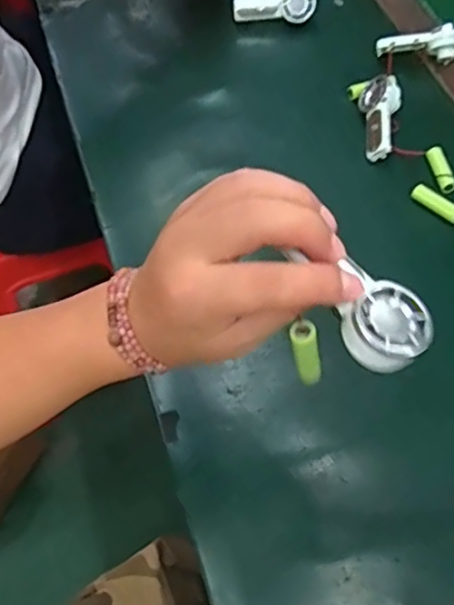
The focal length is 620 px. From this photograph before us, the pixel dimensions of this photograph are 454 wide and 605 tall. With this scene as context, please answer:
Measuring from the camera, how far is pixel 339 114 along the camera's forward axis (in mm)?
680

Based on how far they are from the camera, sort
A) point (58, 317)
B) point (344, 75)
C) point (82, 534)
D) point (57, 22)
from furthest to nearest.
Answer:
point (82, 534) → point (57, 22) → point (344, 75) → point (58, 317)

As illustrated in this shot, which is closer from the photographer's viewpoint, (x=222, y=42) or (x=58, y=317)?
(x=58, y=317)

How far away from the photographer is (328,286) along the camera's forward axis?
0.290 metres

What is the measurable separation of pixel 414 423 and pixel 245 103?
417 mm

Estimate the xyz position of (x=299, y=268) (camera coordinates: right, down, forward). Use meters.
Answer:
(0.033, -0.015, 0.288)

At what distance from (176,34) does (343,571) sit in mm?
642

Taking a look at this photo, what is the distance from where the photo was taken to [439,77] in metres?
0.702

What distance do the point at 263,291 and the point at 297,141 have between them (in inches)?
16.84

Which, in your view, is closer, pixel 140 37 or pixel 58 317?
pixel 58 317

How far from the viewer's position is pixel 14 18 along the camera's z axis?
875 millimetres

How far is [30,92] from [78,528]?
79.0 centimetres

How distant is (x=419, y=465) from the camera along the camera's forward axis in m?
0.455

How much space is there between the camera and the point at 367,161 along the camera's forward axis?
2.087ft

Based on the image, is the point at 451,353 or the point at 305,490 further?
the point at 451,353

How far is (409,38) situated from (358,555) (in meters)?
0.552

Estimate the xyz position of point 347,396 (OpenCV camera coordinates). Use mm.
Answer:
(97, 77, 494)

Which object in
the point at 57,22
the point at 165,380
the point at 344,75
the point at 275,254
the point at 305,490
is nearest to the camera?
the point at 275,254

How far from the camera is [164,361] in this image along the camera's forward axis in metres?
0.356

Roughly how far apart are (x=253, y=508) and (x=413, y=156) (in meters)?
0.380

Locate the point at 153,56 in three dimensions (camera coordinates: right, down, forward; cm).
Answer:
(-8.6, -28.7, 75.9)

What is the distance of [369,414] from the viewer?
19.05 inches

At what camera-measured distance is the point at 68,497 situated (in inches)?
47.05
